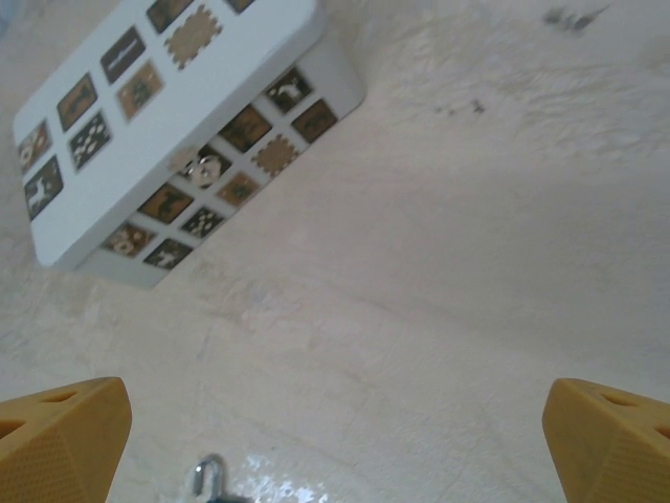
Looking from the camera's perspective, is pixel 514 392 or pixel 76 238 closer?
pixel 514 392

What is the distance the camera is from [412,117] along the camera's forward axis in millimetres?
280

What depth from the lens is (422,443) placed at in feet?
0.711

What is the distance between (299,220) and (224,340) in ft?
0.328

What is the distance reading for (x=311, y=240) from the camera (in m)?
0.285

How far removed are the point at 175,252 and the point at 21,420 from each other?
257 millimetres

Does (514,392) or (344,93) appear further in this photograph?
(344,93)

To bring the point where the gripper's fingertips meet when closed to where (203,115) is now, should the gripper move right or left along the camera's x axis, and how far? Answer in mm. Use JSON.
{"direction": "left", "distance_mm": 76}

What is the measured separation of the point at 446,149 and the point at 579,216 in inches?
3.43

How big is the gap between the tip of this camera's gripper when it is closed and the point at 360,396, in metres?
0.154

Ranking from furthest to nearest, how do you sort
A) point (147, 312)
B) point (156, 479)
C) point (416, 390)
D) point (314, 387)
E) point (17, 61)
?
1. point (17, 61)
2. point (147, 312)
3. point (156, 479)
4. point (314, 387)
5. point (416, 390)

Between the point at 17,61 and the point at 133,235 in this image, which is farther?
the point at 17,61

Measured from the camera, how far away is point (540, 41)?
0.257 metres

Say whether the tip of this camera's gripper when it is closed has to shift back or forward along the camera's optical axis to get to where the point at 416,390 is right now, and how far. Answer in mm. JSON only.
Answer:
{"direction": "forward", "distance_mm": 133}

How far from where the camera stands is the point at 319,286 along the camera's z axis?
27.2 centimetres

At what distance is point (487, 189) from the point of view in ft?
0.799

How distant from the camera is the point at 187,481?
0.885 ft

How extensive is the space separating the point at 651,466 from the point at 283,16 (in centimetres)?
25.3

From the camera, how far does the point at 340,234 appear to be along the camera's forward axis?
27.7 centimetres

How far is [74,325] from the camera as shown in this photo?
14.35 inches

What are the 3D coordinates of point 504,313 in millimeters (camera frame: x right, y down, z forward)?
(91, 35, 219)

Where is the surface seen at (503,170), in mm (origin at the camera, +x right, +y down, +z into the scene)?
(101, -46, 243)

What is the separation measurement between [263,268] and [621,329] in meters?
0.214

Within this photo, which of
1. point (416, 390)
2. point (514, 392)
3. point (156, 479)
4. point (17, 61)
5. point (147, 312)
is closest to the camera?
point (514, 392)

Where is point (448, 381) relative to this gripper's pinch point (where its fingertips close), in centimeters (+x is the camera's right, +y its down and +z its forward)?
(6.2, 3.7, 12.7)

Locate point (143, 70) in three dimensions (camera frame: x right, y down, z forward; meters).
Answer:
(-0.130, -0.123, 0.282)

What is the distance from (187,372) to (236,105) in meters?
0.188
